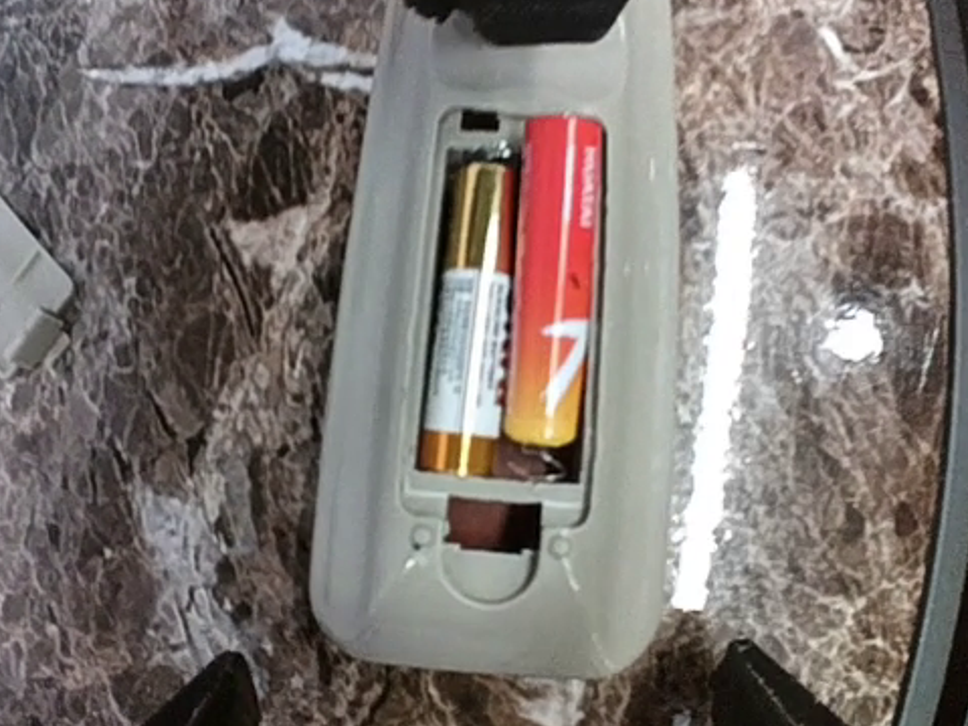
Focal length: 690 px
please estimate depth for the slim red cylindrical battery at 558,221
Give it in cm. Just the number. 8.9
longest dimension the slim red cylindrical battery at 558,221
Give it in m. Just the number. 0.043
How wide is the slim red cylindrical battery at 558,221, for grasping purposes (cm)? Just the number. 1.0
